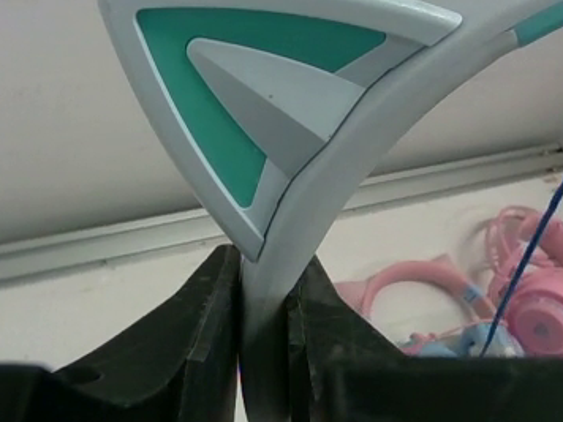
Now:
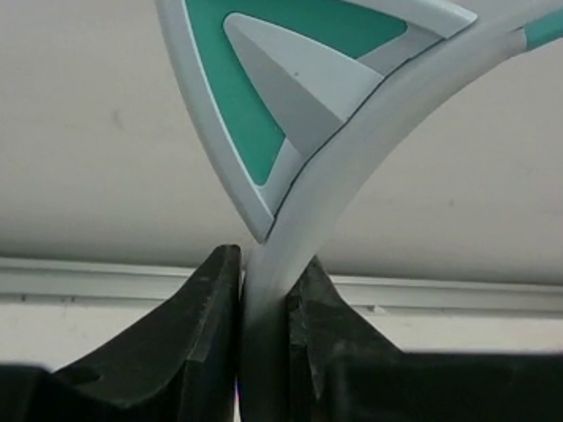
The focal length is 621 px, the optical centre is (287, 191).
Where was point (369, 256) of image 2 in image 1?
hidden
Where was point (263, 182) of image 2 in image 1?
moved
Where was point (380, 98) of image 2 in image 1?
moved
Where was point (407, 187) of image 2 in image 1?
hidden
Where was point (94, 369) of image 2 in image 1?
on the gripper
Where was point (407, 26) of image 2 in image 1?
moved
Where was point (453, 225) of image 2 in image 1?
hidden
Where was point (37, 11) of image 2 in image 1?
out of view
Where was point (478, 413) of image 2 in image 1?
on the gripper
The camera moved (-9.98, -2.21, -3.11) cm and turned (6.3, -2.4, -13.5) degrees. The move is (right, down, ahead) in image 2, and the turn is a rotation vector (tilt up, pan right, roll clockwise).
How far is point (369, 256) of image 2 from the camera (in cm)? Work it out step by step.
Match in image 1: hidden, so can't triangulate
Depth ≈ 80.1 cm
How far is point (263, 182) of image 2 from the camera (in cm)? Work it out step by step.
Match in image 1: it moved, so can't triangulate
Depth ≈ 11.1 cm
